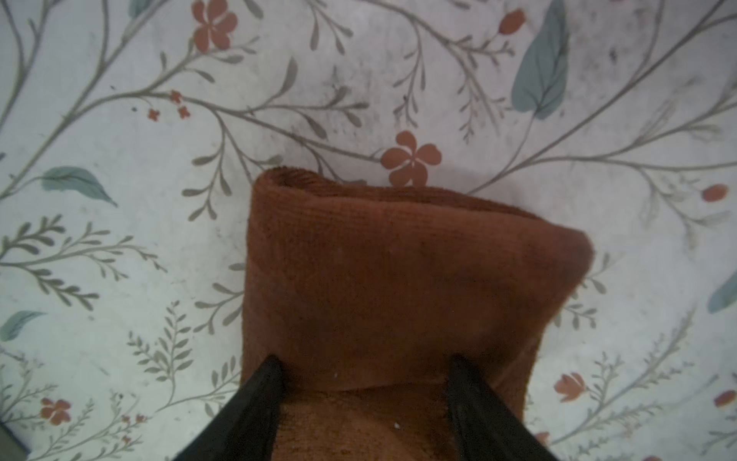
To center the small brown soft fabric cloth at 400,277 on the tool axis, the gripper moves 0.01 metres to the right and 0.04 metres up.
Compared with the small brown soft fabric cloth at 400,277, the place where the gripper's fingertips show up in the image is lower.
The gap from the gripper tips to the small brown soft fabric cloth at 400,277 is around 0.04 metres.
